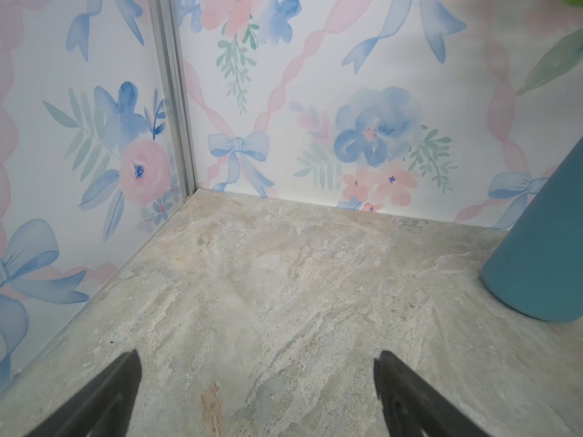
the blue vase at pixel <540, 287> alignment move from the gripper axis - 34 cm to the right, then 10 cm down
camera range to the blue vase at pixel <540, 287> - 29 cm
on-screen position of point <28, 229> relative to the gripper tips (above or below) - above
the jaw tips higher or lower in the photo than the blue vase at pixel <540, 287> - lower
